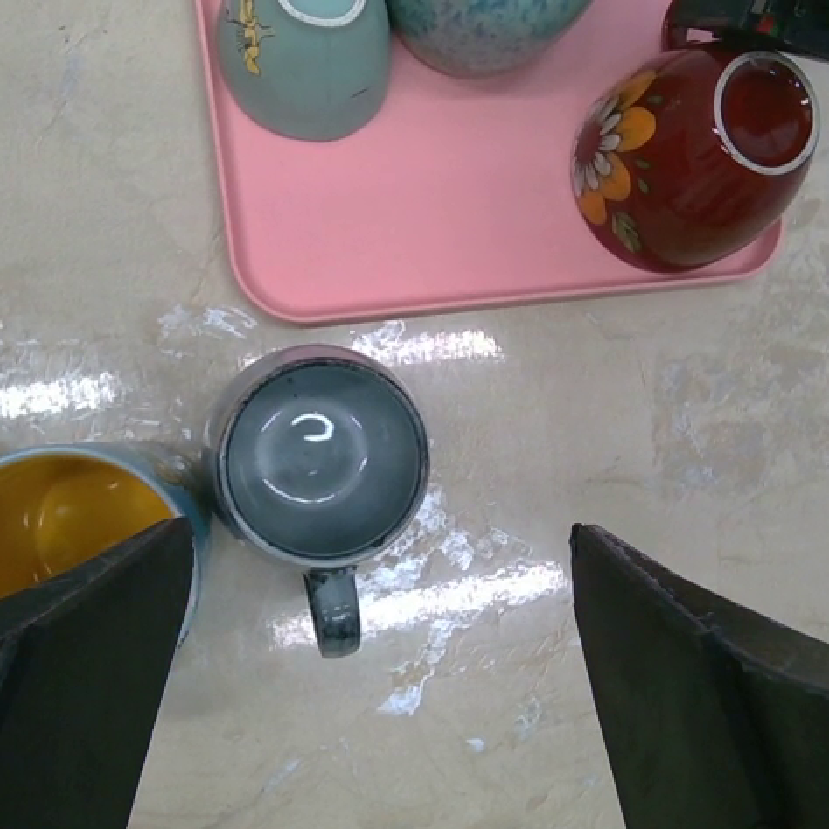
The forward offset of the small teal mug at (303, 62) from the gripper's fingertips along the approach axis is 22.9 centimetres.
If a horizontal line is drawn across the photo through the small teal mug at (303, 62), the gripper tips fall below it.
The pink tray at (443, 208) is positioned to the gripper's right.
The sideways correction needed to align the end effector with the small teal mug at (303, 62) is 3.9 centimetres left.
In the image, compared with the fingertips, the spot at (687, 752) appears lower.
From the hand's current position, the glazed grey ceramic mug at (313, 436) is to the left.
